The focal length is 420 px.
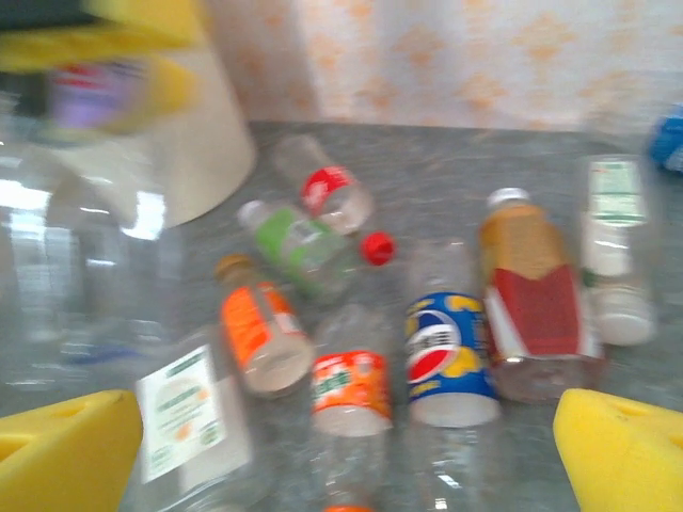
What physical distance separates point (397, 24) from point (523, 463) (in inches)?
18.89

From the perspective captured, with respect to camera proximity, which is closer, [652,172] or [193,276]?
[652,172]

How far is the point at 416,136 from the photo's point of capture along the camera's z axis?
21.85 inches

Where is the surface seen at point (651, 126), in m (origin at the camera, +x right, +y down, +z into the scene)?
(0.331, -0.137, 0.447)

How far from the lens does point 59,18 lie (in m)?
0.110

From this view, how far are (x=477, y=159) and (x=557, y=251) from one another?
0.714 feet

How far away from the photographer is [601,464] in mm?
79

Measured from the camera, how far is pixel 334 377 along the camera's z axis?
28.5 cm

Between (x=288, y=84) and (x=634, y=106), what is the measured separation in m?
0.463

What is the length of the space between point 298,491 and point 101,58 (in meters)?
0.287

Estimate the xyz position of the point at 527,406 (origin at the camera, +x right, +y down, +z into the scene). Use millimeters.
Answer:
(129, 109, 293)

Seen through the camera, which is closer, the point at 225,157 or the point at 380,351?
the point at 380,351

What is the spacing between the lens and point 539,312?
10.54 inches

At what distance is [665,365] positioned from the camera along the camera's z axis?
0.286 m

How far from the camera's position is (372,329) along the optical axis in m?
0.313

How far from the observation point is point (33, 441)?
2.67 inches

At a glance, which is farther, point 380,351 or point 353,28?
point 353,28
